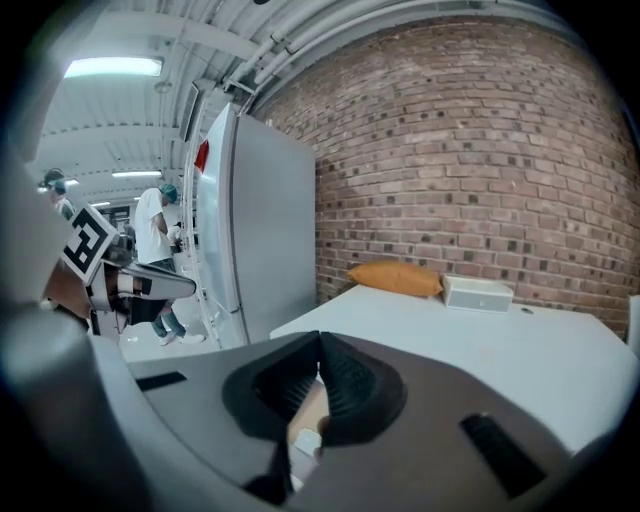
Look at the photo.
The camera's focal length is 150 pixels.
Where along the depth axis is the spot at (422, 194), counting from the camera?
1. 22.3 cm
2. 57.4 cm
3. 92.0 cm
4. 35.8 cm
2
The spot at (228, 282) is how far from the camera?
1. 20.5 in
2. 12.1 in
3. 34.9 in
1
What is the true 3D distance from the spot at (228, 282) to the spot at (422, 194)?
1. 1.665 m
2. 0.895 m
2
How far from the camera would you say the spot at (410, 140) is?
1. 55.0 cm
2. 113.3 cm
1
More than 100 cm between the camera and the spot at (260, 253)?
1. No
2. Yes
1
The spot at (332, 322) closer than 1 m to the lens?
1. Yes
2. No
1
